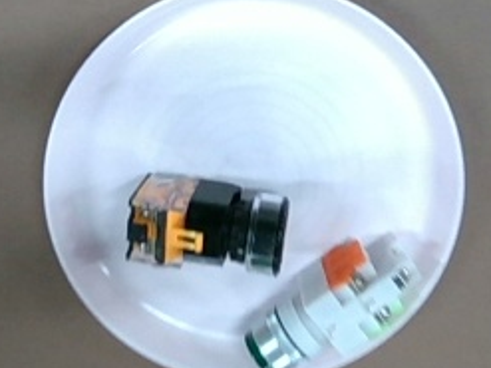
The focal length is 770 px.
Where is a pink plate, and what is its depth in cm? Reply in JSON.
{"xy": [110, 126], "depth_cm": 34.6}
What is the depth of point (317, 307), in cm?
33.0
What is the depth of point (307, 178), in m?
0.35
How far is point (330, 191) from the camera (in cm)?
35.4
